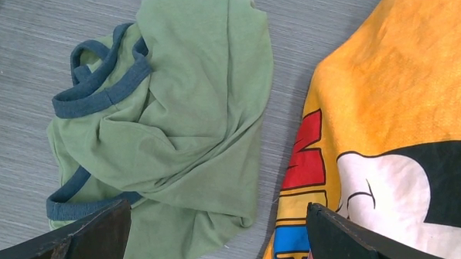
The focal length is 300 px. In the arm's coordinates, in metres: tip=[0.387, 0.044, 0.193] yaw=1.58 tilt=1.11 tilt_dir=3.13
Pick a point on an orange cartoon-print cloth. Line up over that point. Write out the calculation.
Orange cartoon-print cloth: at (380, 155)
Spot straight below the gripper: (212, 228)
Gap right in the picture: about 0.124 m
Gap up in the picture: about 0.050 m
Picture right, in the arm's axes = (cos(yaw), sin(yaw)) = (cos(1.58), sin(1.58)) = (-0.009, 1.000)
Picture up, in the arm's axes = (-sin(yaw), cos(yaw)) = (-1.000, -0.009)
Move = gap right * picture right + gap up * picture up = 0.124 * (-0.009, 1.000) + 0.050 * (-1.000, -0.009) = (-0.051, 0.124) m
Target = tip + move = (0.387, 0.044) + (-0.051, 0.124) = (0.336, 0.168) m
Distance to move = sqrt((-0.051)^2 + 0.124^2) = 0.134 m
Lined up before the move (within 0.02 m)? 0.134 >= 0.02, so no
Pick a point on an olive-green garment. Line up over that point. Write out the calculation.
Olive-green garment: at (155, 127)
Spot straight below the gripper: (212, 228)
Gap right in the picture: about -0.055 m
Gap up in the picture: about 0.090 m
Picture right, in the arm's axes = (cos(yaw), sin(yaw)) = (cos(1.58), sin(1.58)) = (-0.009, 1.000)
Picture up, in the arm's axes = (-sin(yaw), cos(yaw)) = (-1.000, -0.009)
Move = gap right * picture right + gap up * picture up = -0.055 * (-0.009, 1.000) + 0.090 * (-1.000, -0.009) = (-0.090, -0.056) m
Target = tip + move = (0.387, 0.044) + (-0.090, -0.056) = (0.297, -0.012) m
Distance to move = sqrt((-0.090)^2 + (-0.056)^2) = 0.106 m
Lined up before the move (within 0.02 m)? 0.106 >= 0.02, so no
